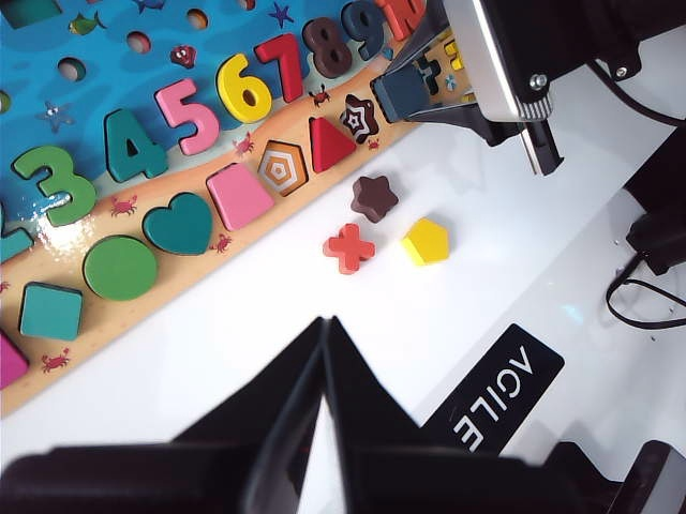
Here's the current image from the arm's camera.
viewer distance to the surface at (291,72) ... 277 millimeters
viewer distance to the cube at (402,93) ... 315 millimeters
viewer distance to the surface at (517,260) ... 368 millimeters
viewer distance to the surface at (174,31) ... 247 millimeters
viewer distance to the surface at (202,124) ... 250 millimeters
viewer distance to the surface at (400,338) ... 312 millimeters
